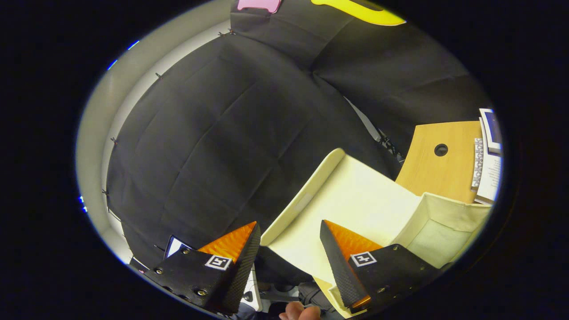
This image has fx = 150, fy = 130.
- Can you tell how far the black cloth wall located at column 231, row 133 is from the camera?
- 0.646 m
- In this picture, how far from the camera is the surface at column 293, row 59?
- 0.614 m
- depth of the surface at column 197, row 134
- 0.610 m
